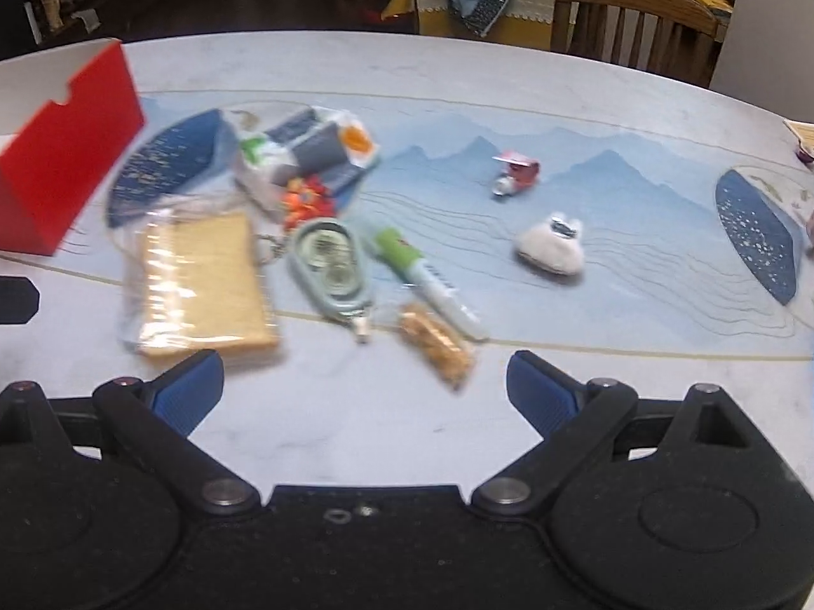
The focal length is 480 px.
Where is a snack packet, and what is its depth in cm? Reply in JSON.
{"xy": [438, 338], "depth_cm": 27.5}
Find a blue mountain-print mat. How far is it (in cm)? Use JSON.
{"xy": [619, 218], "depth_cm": 36.4}
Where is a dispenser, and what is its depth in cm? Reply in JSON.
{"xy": [330, 265], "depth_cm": 31.7}
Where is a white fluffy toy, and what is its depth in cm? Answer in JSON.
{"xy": [553, 243], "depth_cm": 31.2}
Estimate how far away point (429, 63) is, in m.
0.562
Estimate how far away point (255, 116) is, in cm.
48.4
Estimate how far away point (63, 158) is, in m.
0.355
